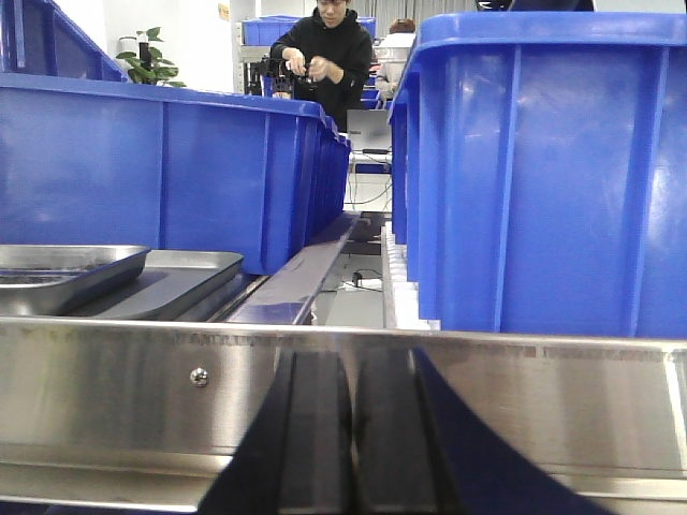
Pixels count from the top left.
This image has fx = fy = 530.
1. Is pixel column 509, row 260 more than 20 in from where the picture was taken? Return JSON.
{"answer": false}
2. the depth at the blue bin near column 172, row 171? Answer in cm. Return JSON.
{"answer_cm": 52.9}
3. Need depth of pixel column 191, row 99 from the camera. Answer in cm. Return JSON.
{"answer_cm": 50.7}
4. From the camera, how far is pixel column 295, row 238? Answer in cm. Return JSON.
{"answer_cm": 55.2}
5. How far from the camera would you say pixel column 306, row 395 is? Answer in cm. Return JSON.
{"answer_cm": 9.4}
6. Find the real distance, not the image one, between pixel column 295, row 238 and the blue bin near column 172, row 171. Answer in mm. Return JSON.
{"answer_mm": 139}
